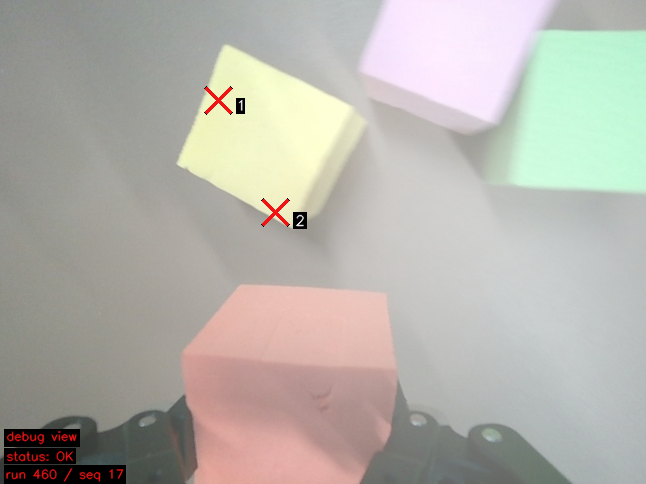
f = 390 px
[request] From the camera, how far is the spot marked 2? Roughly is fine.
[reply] Relative to the camera, the spot marked 2 sits at a depth of 18 centimeters.
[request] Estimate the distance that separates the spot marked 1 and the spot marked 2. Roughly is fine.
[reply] A string stretched from the spot marked 1 to the spot marked 2 would measure 6 centimeters.
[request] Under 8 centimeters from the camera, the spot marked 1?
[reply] no
